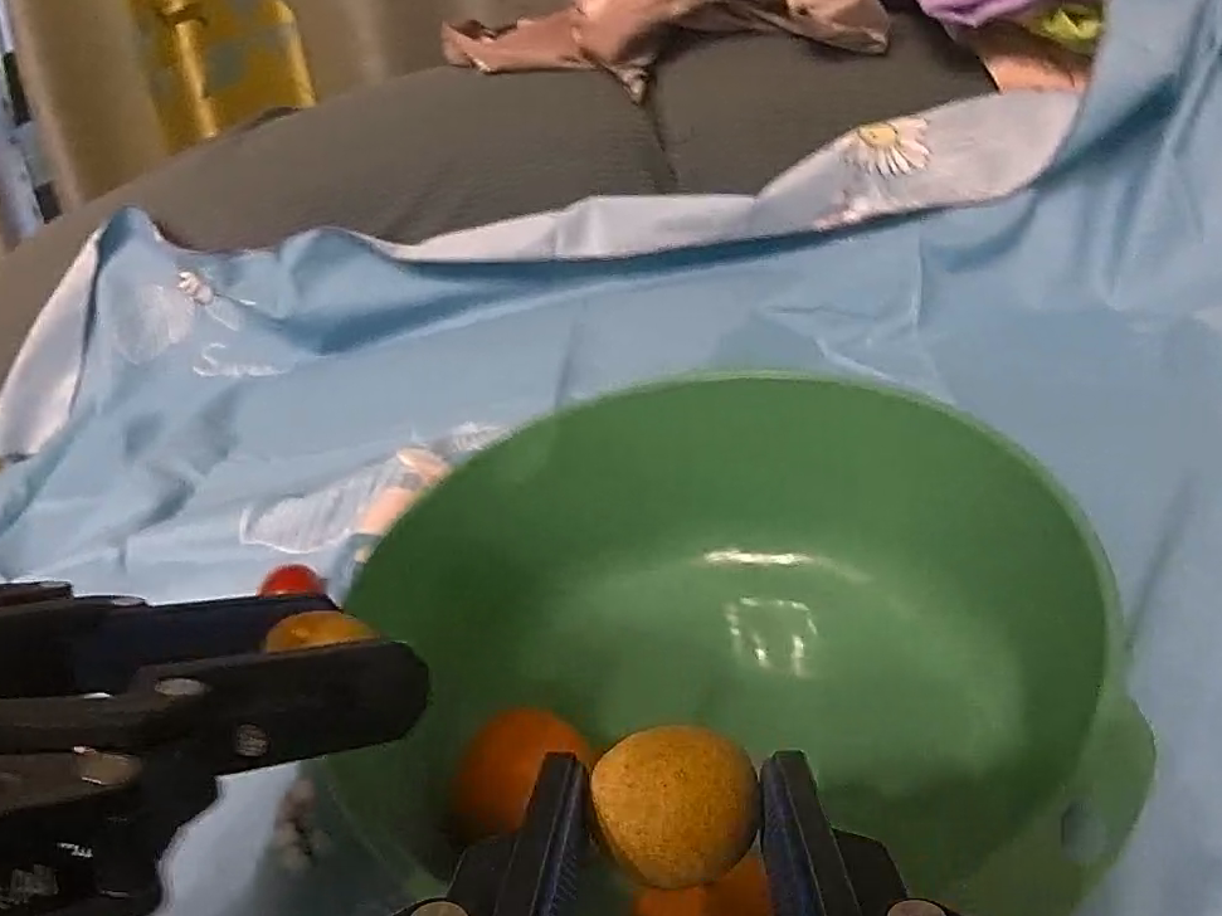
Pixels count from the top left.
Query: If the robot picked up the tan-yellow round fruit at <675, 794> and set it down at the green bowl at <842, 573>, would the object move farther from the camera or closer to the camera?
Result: Farther
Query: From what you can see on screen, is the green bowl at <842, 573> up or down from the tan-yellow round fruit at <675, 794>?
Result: Up
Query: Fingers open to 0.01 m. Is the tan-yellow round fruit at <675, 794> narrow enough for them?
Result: No
